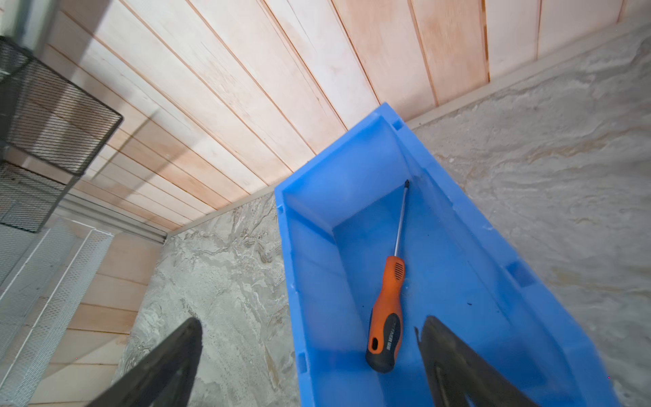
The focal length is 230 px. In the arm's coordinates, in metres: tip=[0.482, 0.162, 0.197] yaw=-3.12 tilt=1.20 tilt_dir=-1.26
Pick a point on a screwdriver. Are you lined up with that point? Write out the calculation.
Screwdriver: at (385, 329)
Spot straight below the gripper: (423, 356)
Error right in the image ≈ -0.023 m
Error up in the image ≈ 0.019 m
Image right, in the arm's axes = (cos(yaw), sin(yaw)) = (cos(-3.12), sin(-3.12)) = (-1.000, -0.022)
Image up, in the arm's axes = (-sin(yaw), cos(yaw)) = (0.022, -1.000)
Move = error right * image right + error up * image up = -0.023 * (-1.000, -0.022) + 0.019 * (0.022, -1.000) = (0.023, -0.018) m
New position = tip + move = (0.482, 0.162) + (0.023, -0.018) = (0.505, 0.144) m
Length of the move = sqrt(0.023^2 + (-0.018)^2) = 0.029 m
Lined up (within 0.02 m)? 0.029 >= 0.02, so no
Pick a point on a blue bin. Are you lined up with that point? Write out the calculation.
Blue bin: at (471, 283)
Spot straight below the gripper: (423, 356)
Error right in the image ≈ 0.058 m
Error up in the image ≈ 0.051 m
Image right, in the arm's axes = (cos(yaw), sin(yaw)) = (cos(-3.12), sin(-3.12)) = (-1.000, -0.022)
Image up, in the arm's axes = (-sin(yaw), cos(yaw)) = (0.022, -1.000)
Move = error right * image right + error up * image up = 0.058 * (-1.000, -0.022) + 0.051 * (0.022, -1.000) = (-0.057, -0.052) m
New position = tip + move = (0.482, 0.162) + (-0.057, -0.052) = (0.425, 0.110) m
Length of the move = sqrt((-0.057)^2 + (-0.052)^2) = 0.077 m
Lined up (within 0.02 m)? 0.077 >= 0.02, so no
